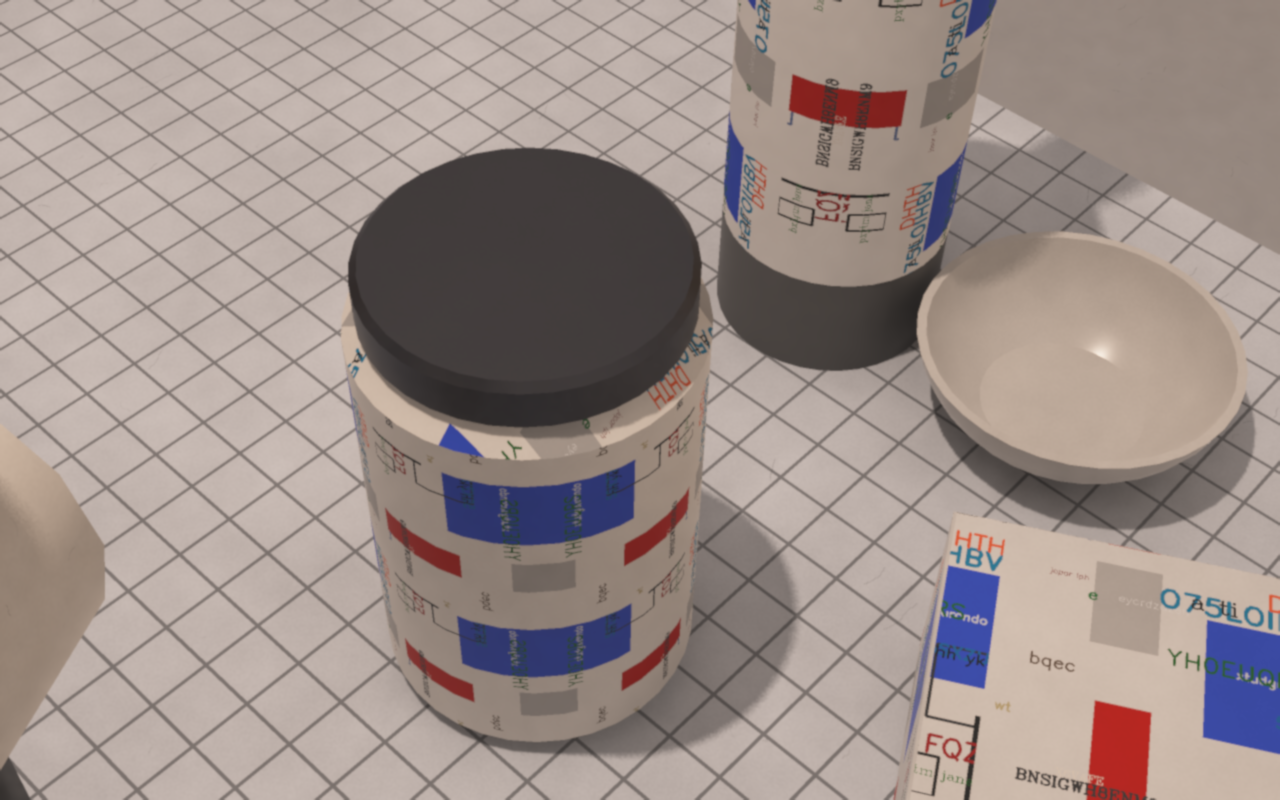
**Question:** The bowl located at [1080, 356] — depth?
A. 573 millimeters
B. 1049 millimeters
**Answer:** A

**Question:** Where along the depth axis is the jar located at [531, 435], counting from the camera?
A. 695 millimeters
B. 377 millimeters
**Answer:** B

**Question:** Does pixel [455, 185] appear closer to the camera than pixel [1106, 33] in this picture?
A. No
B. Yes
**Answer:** B

